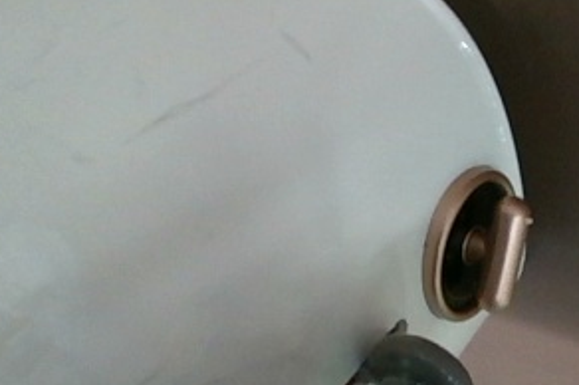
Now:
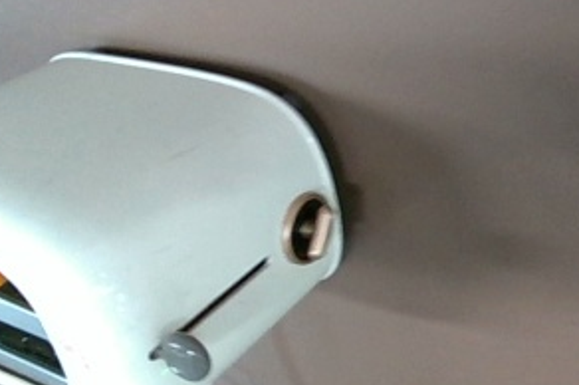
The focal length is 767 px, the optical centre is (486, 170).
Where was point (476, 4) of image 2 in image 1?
out of view
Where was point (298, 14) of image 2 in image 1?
out of view
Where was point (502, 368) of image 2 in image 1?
out of view
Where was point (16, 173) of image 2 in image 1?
out of view
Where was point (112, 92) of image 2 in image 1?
out of view
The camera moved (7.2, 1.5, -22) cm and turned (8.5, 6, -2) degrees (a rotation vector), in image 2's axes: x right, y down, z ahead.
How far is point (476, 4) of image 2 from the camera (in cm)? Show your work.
Match in image 1: out of view, so can't triangulate
Depth by eye ≈ 34.7 cm
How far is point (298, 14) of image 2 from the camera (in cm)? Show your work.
Match in image 1: out of view, so can't triangulate
Depth by eye ≈ 39.7 cm
